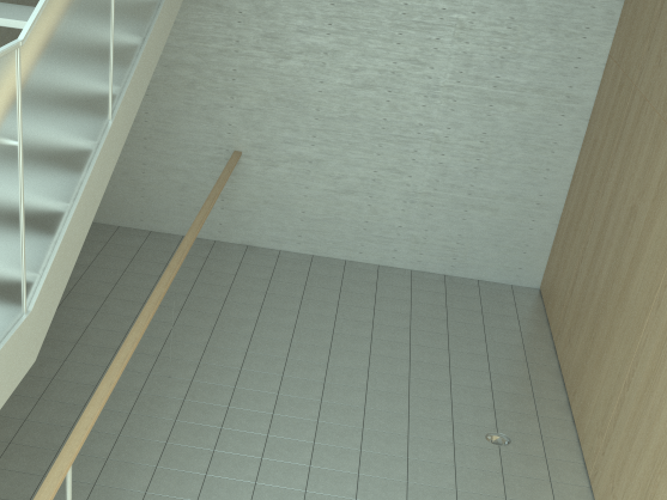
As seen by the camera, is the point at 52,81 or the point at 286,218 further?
the point at 286,218

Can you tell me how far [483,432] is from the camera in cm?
748

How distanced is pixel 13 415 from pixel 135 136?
162 inches

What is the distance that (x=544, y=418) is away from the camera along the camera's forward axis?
25.7 ft

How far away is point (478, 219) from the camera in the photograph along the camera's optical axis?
406 inches

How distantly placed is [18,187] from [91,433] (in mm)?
2949

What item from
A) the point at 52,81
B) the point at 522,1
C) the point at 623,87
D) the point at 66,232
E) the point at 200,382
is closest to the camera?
the point at 52,81

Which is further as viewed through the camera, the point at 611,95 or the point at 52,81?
the point at 611,95

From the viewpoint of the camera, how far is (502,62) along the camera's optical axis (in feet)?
32.5

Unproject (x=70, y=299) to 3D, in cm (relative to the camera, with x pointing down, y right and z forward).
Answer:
(37, -219, 868)

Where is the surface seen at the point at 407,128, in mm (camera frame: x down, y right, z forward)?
(-1012, 642, 10117)

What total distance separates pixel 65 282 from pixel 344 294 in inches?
198

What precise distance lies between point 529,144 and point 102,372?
15.1ft

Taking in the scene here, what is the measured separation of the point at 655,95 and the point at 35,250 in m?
5.00

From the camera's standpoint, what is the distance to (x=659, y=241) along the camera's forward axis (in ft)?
22.6

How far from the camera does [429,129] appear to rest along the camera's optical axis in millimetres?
10112

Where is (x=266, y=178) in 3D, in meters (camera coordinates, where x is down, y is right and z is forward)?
(-0.64, -0.64, 10.33)

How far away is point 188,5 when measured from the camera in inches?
390

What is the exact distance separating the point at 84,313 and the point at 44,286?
4063 millimetres

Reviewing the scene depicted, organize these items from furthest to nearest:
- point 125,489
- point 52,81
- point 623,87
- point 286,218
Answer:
point 286,218
point 623,87
point 125,489
point 52,81

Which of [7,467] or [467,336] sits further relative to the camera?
[467,336]

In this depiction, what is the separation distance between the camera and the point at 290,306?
9.20 metres

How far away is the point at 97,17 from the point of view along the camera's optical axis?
199 inches
